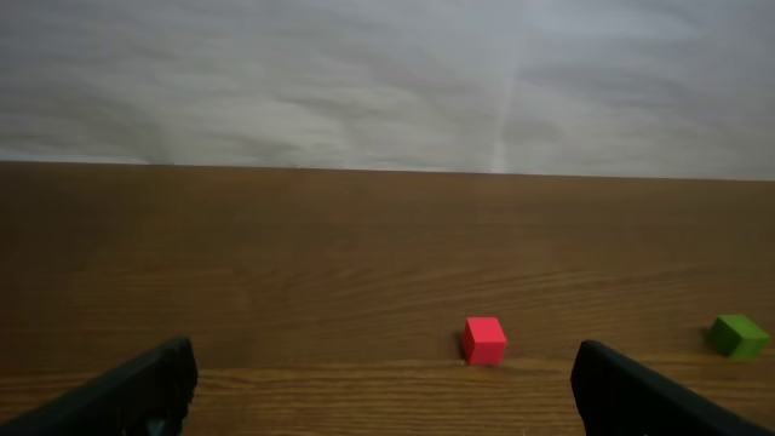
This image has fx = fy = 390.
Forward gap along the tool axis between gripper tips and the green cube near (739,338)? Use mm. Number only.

199

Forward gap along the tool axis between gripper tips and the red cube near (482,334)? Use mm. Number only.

170

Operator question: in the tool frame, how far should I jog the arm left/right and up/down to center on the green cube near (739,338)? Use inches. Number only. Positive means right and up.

(12, -6)

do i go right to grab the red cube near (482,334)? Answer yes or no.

yes

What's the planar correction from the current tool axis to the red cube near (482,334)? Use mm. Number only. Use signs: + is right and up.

(71, -145)

